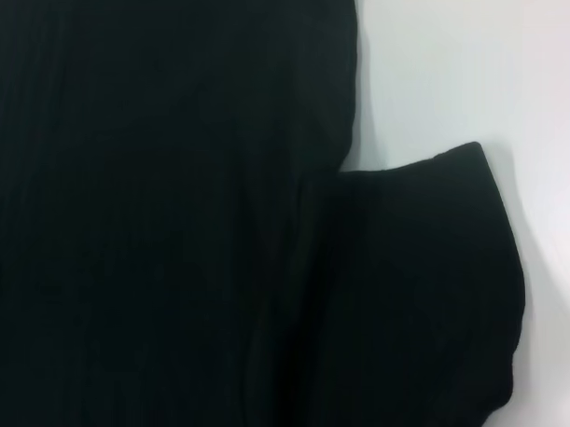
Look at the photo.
depth of the sleeve @ column 423, row 292
In cm, please. Roughly is fine. Reply in plain English. Answer: I'd estimate 22 centimeters.
Need the closer of point column 436, row 98 and point column 563, row 134 to the camera. Reply in plain English. Answer: That's point column 563, row 134.
Work out how far point column 35, row 401 is from the camera's viewpoint. In cm, please. Roughly is fine. Reply in plain English. Answer: It's roughly 29 centimeters from the lens.
Does point column 472, row 376 appear closer to the camera than point column 287, row 303 in this picture? Answer yes or no. Answer: Yes
